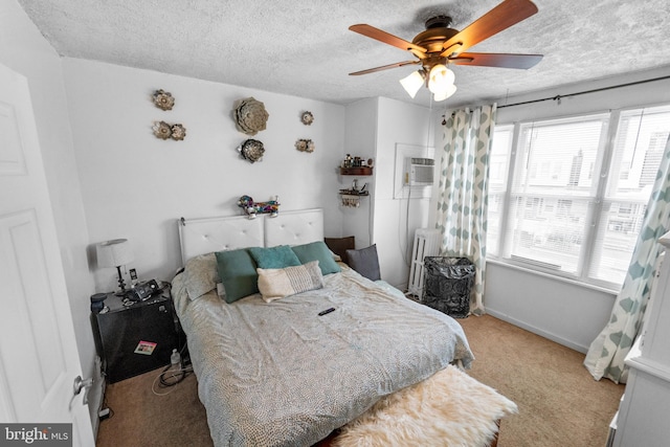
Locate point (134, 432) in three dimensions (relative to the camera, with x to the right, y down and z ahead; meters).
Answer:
(-1.26, 1.31, 1.74)

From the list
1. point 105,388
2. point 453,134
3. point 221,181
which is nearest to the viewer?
point 105,388

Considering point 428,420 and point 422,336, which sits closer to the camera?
point 428,420

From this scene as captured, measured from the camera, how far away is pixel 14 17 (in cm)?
130

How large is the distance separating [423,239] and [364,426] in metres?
2.46

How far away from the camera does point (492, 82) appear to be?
2.48 meters

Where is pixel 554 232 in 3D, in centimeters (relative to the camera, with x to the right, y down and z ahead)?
(221, 9, 279)

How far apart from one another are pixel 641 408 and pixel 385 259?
2388mm

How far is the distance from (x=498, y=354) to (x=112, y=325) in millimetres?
3243

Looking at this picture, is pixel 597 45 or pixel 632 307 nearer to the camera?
pixel 597 45

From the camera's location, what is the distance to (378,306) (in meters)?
2.13

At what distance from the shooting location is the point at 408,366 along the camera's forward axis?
5.14 ft

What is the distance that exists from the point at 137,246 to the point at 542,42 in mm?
3389

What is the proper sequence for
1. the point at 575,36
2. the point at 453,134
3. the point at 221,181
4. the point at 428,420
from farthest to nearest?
1. the point at 453,134
2. the point at 221,181
3. the point at 575,36
4. the point at 428,420

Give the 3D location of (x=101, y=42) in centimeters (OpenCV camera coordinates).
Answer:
(-153, -118, 181)

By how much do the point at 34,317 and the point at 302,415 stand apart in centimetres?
102

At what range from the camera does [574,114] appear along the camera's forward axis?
2.54 metres

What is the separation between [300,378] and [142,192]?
2.12 m

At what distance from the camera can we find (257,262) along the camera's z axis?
248 cm

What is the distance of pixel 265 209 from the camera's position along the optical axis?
300cm

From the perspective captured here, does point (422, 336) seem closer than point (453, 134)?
Yes

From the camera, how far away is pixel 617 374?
7.23 ft

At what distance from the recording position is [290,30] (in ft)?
5.32
